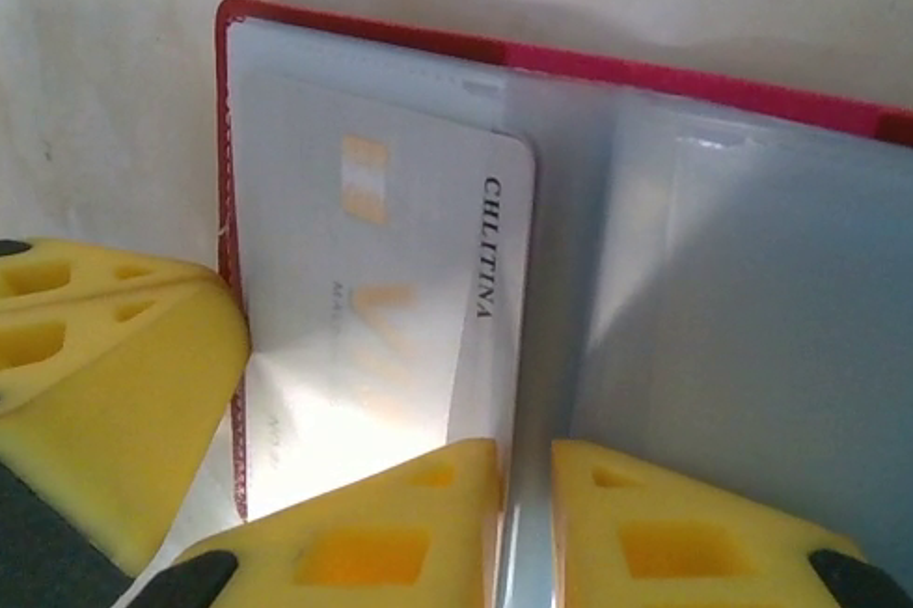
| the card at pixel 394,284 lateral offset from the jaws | Left by 1.9cm. |
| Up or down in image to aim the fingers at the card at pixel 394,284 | Up. |
